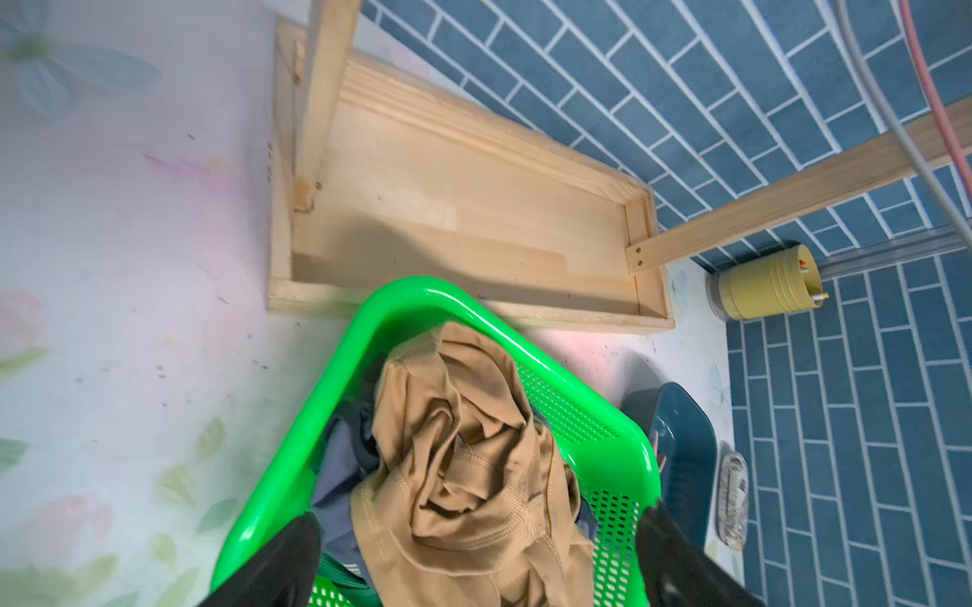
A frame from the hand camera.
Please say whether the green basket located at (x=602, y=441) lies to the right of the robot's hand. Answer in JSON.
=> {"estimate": true}
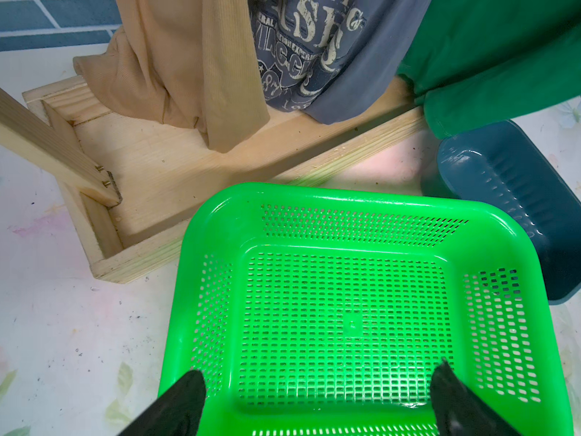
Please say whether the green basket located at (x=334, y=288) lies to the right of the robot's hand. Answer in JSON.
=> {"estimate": true}
